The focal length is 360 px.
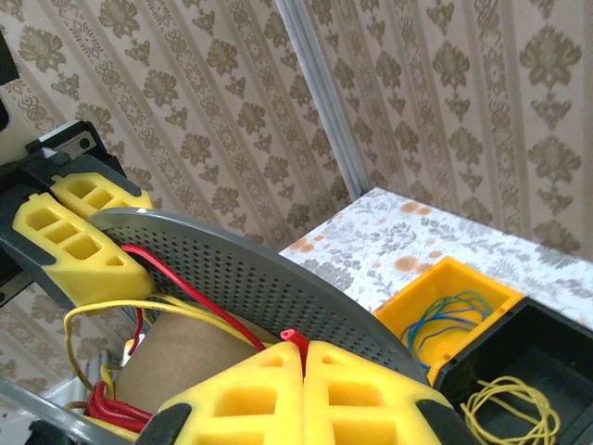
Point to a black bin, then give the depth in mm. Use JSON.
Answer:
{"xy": [548, 348], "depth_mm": 424}

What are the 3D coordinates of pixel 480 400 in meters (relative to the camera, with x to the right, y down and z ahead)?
(0.204, 0.201, 0.403)

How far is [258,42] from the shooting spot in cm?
76.3

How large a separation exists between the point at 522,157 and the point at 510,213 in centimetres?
11.6

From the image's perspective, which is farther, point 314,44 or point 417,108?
point 314,44

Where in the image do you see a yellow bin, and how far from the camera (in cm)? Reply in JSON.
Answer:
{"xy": [482, 289], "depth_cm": 47.5}

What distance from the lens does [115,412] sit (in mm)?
135

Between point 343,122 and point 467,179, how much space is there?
0.349 metres

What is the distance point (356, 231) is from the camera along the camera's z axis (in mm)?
806

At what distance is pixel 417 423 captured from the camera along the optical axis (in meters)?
0.057

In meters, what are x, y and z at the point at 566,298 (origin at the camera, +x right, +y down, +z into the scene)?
(0.361, 0.104, 0.483)

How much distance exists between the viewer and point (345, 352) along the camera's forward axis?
8.3cm

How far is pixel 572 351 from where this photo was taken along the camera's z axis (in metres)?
0.394

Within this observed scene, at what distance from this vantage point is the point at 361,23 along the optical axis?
639 mm

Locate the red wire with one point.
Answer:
(176, 278)

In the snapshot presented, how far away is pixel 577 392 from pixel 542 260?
215 millimetres

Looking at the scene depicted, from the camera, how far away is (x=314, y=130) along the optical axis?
884 millimetres

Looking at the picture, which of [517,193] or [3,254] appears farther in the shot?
[517,193]

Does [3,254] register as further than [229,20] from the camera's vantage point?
No

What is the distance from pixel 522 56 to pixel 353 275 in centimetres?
43.1
